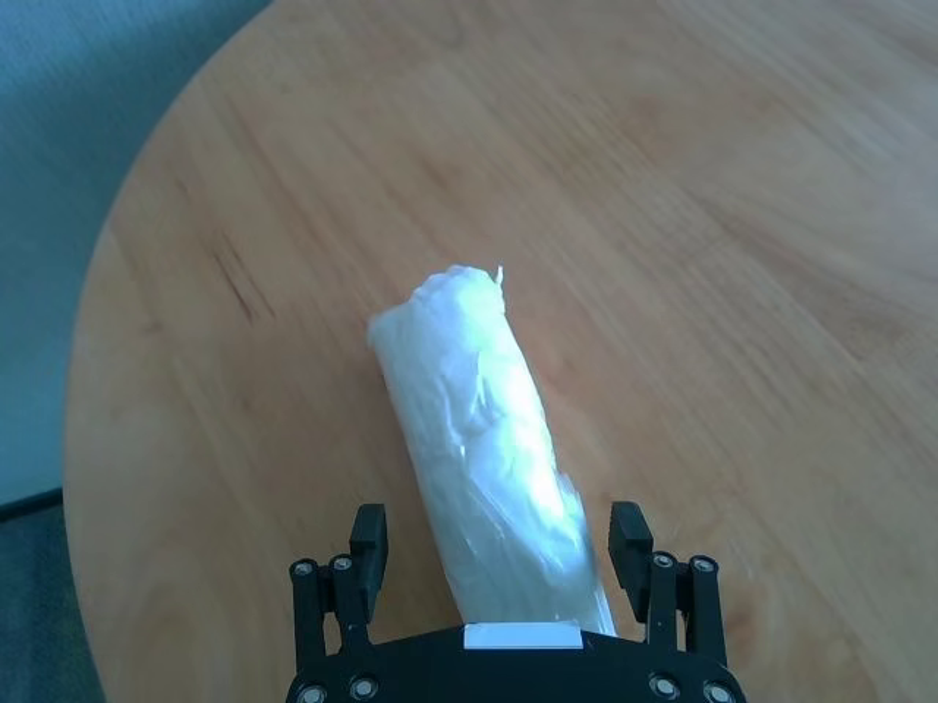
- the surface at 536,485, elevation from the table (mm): 41
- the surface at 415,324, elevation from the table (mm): 41
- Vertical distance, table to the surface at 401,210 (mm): 0
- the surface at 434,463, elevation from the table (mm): 38
